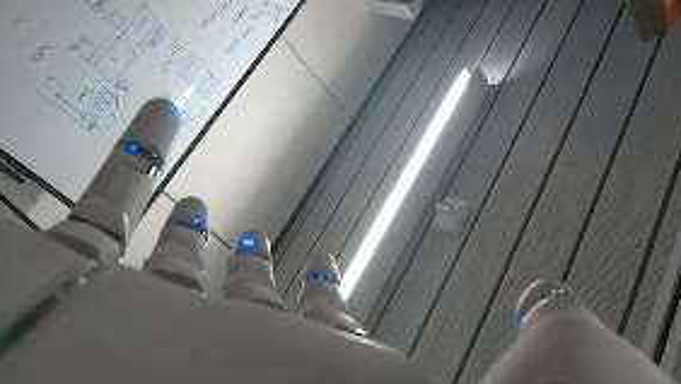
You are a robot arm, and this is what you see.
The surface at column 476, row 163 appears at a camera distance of 2.06 m.
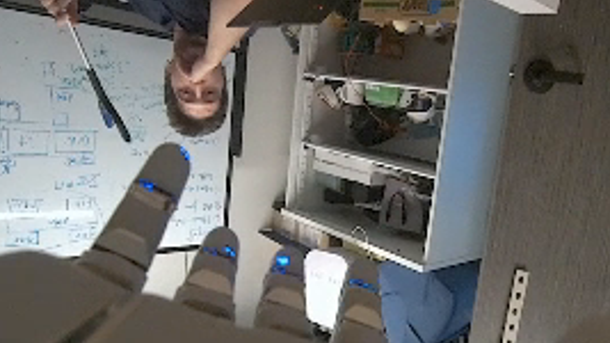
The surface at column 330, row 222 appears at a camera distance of 2.37 m.
